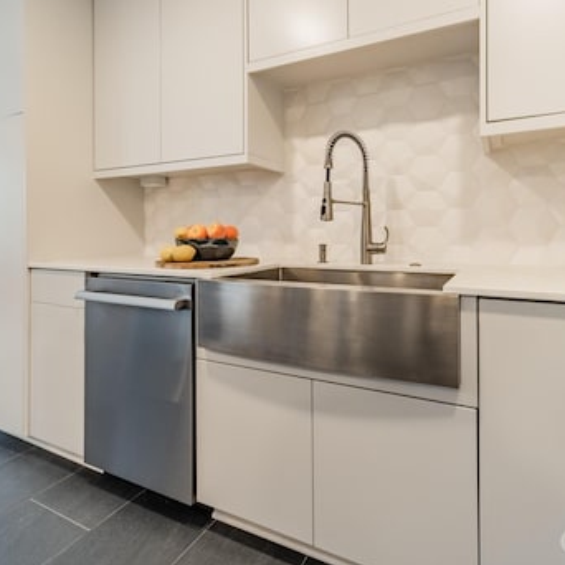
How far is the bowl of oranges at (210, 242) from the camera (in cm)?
159.9
